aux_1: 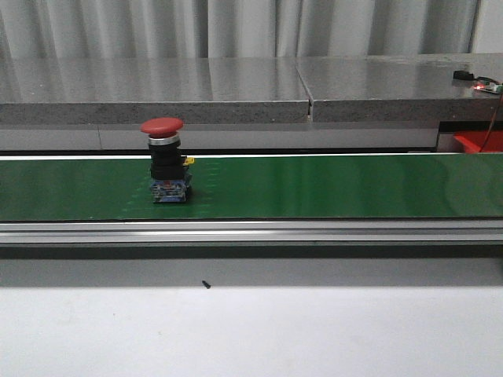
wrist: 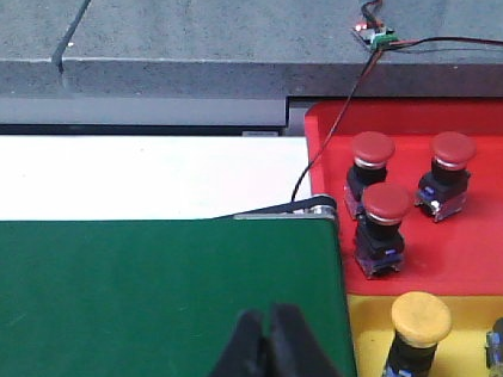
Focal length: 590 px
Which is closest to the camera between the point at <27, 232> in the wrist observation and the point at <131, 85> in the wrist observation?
the point at <27, 232> in the wrist observation
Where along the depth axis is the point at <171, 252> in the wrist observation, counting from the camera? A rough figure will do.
419mm
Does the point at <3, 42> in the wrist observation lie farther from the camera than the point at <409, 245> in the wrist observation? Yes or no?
yes
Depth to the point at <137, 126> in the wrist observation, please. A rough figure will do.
637mm
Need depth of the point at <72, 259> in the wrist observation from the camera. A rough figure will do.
415mm
